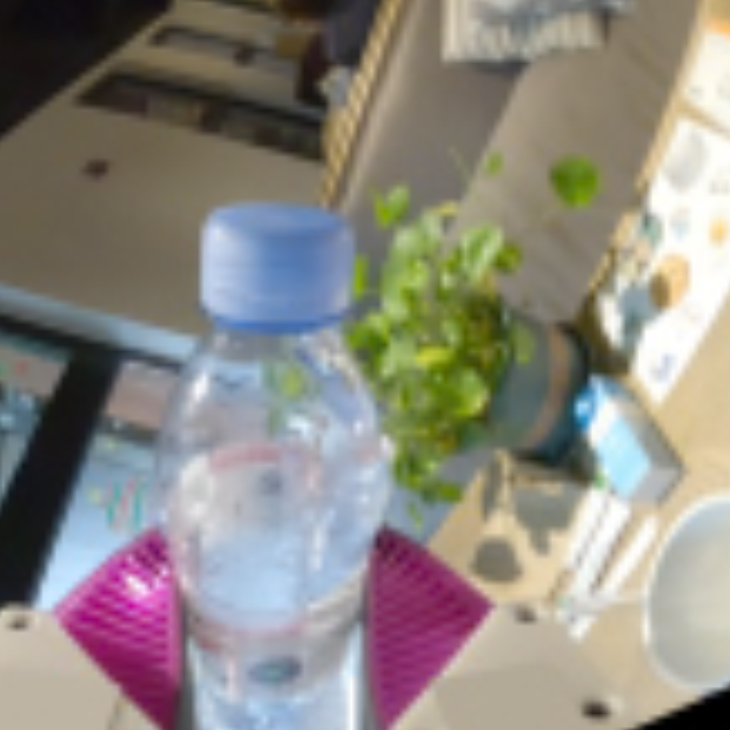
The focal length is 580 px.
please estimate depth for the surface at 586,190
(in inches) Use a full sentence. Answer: The distance from the camera to the surface at 586,190 is 18.3 inches.
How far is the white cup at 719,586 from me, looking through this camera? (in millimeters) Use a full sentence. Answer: Measured from the camera, the white cup at 719,586 is 241 millimeters away.
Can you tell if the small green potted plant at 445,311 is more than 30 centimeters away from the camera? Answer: yes
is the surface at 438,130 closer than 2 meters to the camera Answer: yes
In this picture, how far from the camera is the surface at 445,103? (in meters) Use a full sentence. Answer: The depth of the surface at 445,103 is 1.280 meters.
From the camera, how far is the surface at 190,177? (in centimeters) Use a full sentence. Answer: The depth of the surface at 190,177 is 282.2 centimeters.
